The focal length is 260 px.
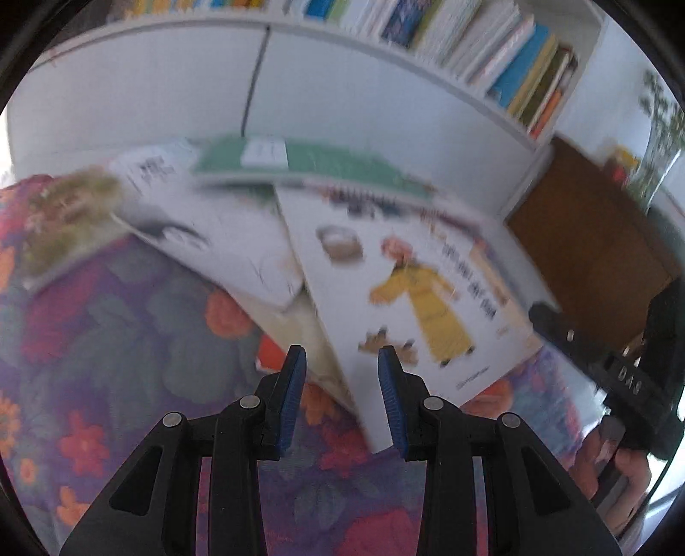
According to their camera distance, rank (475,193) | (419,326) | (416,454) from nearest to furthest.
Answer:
(416,454)
(419,326)
(475,193)

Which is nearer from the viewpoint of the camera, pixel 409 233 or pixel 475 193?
pixel 409 233

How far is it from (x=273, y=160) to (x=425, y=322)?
0.205 meters

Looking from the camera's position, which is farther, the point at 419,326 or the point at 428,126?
the point at 428,126

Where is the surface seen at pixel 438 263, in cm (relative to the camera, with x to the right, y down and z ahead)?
(8.2, -1.9, 20.9)

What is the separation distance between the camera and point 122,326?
109 mm

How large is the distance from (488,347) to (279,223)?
0.181 metres

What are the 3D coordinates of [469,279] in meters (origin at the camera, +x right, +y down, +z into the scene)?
(0.114, -0.005, 0.211)

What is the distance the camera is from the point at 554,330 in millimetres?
132

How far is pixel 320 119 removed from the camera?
0.962 feet

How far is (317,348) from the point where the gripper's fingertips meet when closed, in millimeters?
14

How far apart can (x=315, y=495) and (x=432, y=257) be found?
191 millimetres

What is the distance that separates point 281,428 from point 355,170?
25.7 cm

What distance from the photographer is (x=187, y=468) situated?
2.04 inches

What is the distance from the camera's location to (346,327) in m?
0.143

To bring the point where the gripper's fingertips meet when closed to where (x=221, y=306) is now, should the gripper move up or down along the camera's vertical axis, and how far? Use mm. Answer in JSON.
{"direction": "up", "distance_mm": 23}

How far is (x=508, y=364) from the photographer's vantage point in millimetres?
172

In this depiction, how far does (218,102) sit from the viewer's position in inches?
9.50

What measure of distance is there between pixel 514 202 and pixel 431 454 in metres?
0.551

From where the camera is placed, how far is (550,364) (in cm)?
21.2

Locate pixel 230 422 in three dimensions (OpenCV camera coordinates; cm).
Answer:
(-3.2, 4.0, 6.5)

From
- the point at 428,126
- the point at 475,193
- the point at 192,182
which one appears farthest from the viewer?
the point at 475,193

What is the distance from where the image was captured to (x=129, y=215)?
5.89 inches

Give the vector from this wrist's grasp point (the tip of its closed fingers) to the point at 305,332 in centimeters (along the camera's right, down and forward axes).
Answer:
(-1.9, -0.9, 1.2)

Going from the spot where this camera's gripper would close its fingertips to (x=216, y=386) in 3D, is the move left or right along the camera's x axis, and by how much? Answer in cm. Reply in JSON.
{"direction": "left", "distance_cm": 6.1}

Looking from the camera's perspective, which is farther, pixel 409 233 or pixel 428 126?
pixel 428 126

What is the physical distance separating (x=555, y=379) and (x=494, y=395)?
0.411ft
